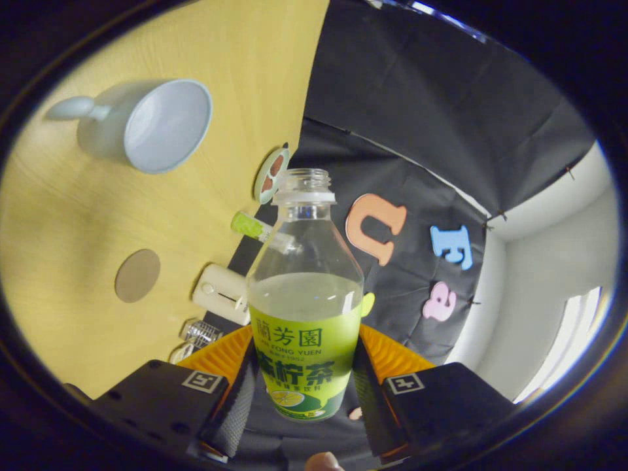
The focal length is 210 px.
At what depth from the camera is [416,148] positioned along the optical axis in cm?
87.9

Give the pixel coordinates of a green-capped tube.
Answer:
[254,228]

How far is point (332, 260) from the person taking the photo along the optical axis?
3.77 inches

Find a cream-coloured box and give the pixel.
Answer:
(222, 294)

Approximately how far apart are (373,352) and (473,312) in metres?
1.49

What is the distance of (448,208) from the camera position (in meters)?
1.04

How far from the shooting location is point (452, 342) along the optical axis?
3.084 ft

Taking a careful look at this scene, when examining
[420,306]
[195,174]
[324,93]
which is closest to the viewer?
[195,174]

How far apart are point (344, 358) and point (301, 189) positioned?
104 mm

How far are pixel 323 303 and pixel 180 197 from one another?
0.37 m

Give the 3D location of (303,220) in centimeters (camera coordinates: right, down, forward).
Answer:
(-0.5, -0.9, 10.3)

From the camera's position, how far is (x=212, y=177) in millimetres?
411

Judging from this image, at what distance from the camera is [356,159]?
3.010ft

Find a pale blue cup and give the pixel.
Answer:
[149,123]

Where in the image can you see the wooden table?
(80, 216)

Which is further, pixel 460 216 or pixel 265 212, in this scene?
pixel 460 216

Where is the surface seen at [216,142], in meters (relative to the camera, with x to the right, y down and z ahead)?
(-0.187, -0.208, 0.337)

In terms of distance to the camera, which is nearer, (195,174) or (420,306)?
(195,174)

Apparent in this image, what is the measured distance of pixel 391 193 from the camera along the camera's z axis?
37.56 inches

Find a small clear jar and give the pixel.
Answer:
(199,333)

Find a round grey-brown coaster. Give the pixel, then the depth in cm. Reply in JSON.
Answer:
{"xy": [137, 274], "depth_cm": 26.2}

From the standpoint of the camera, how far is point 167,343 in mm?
450

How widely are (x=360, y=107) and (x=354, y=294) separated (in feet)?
3.23
